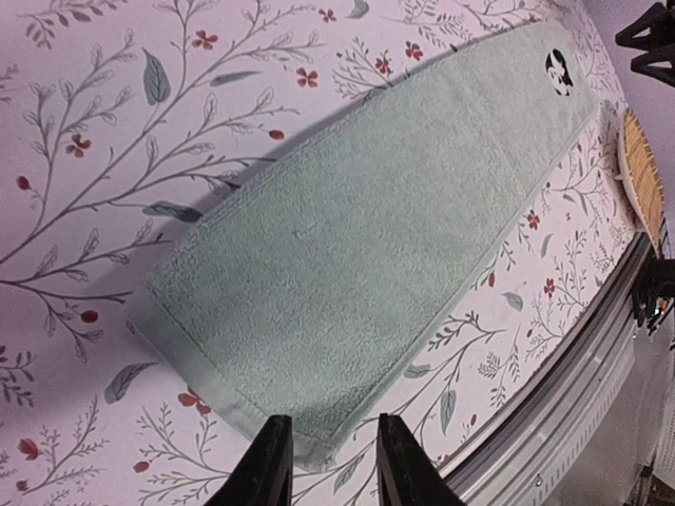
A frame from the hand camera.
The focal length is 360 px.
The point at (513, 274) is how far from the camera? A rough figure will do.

about 25cm

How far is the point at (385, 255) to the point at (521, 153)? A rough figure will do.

about 17cm

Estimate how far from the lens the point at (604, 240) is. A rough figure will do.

about 35cm

